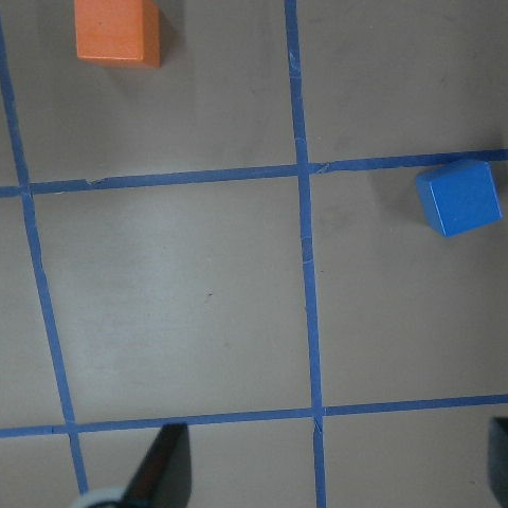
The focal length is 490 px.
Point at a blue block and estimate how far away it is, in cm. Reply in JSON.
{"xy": [458, 195], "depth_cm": 38.8}
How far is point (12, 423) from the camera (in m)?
0.483
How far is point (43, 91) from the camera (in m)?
0.411
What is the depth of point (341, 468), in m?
0.502
